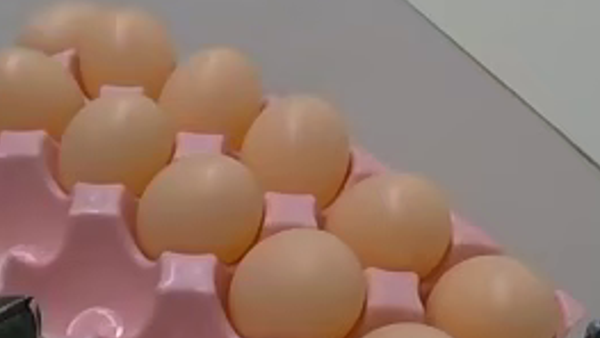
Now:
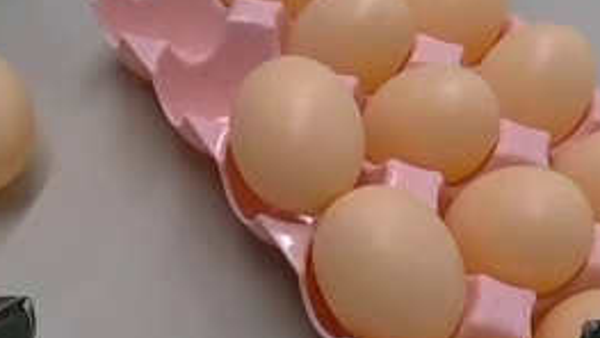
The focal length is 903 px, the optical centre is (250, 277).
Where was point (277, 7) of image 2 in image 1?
[40, 136]
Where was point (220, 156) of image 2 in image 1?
out of view
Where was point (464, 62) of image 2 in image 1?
[225, 149]
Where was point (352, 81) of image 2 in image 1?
[119, 188]
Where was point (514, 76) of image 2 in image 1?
[272, 151]
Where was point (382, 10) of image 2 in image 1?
[136, 117]
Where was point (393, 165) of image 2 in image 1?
[168, 257]
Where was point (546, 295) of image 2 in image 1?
out of view
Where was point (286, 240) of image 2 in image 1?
out of view
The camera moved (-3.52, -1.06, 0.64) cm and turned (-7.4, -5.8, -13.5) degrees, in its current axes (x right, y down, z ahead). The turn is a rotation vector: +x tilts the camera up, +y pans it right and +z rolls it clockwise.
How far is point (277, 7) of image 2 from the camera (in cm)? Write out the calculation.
Same point in image 1: (40, 136)
Lens distortion: small
Without the rotation = (40, 136) rotated by (7.4, 5.8, 13.5) degrees = (181, -18)
Parallax in x = 181 − 277 = -96 px
Pixels from centre = 181 − 250 = -69 px
Depth = (focal length × move right − pixels from centre × move ahead) ÷ parallax = (903 × (-3.52) − (-69) × 0.64) ÷ (-96) = (-3178.56 − (-44.16)) ÷ (-96) = -3134.4 ÷ (-96) = 32.6 cm
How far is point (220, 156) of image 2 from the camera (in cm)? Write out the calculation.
Same point in image 1: out of view, so can't triangulate
Depth ≈ 27.6 cm
